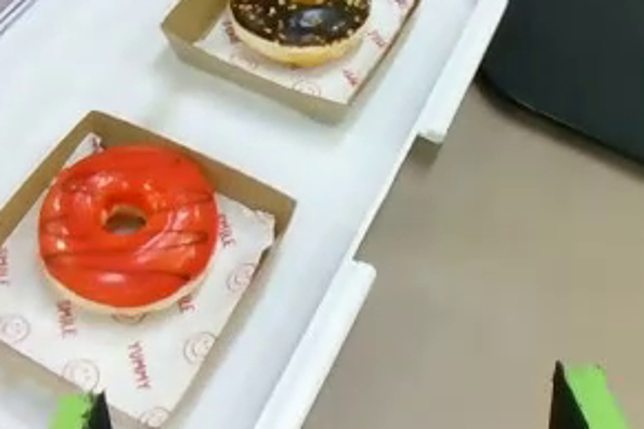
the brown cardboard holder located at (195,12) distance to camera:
50.5 cm
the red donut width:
8.9 cm
